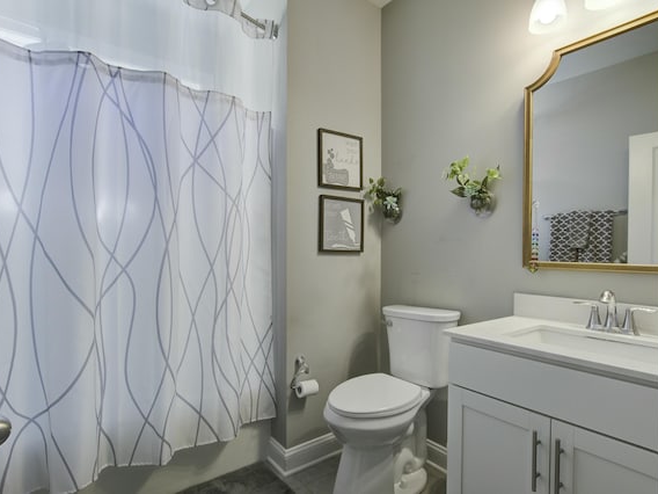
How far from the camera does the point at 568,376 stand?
1.03 metres

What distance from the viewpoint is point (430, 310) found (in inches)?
73.7

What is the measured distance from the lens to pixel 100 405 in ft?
4.31

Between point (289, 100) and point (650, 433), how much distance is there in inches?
72.0

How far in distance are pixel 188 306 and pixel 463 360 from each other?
3.67ft

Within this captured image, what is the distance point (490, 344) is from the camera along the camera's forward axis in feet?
3.93

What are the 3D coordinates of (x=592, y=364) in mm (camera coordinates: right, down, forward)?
(700, 313, 978)

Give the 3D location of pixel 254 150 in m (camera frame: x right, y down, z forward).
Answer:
(-0.38, -0.49, 1.80)

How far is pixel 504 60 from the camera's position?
170 cm

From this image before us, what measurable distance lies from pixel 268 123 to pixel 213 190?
502 mm

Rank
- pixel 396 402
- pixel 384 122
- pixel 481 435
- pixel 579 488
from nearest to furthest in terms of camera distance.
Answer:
1. pixel 579 488
2. pixel 481 435
3. pixel 396 402
4. pixel 384 122

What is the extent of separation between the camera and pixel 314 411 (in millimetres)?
1948

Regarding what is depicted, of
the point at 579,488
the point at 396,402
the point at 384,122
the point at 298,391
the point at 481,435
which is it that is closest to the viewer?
the point at 579,488

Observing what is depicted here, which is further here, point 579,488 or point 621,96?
point 621,96

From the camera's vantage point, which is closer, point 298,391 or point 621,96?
point 621,96

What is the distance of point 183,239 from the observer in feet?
5.02

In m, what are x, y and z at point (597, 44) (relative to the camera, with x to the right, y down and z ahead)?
(1.04, -0.79, 1.43)

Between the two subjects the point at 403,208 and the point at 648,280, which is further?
the point at 403,208

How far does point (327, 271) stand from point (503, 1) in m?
1.55

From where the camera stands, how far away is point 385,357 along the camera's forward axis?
2.24 metres

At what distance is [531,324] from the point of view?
4.76 ft

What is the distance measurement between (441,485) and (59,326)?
70.7 inches

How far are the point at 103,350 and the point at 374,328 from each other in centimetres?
146
